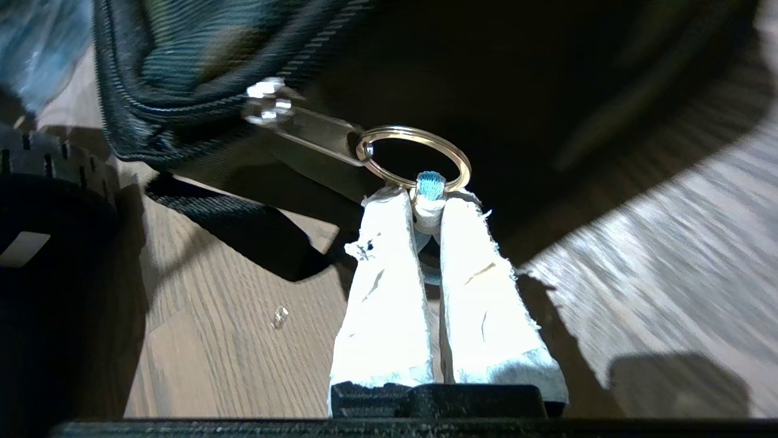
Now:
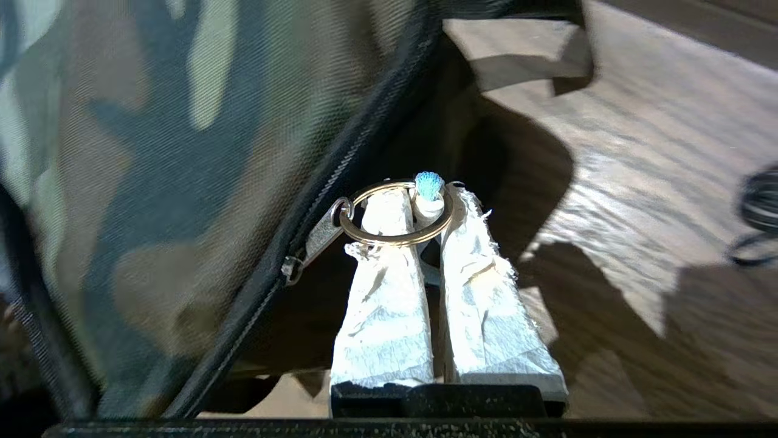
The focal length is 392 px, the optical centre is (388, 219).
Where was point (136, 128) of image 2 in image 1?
out of view
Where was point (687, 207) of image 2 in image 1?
out of view
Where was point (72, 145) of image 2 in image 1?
out of view
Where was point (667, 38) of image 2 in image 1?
out of view
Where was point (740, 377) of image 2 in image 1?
out of view
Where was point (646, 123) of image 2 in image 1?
out of view
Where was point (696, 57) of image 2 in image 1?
out of view
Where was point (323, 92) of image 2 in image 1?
out of view
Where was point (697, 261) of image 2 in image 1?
out of view
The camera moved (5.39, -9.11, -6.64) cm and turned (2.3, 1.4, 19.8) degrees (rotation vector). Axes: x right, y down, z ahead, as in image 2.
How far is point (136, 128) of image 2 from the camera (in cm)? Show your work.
Match in image 1: out of view, so can't triangulate
Depth by eye ≈ 18.0 cm
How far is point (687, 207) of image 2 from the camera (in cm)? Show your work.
Match in image 1: out of view, so can't triangulate
Depth by eye ≈ 21.7 cm
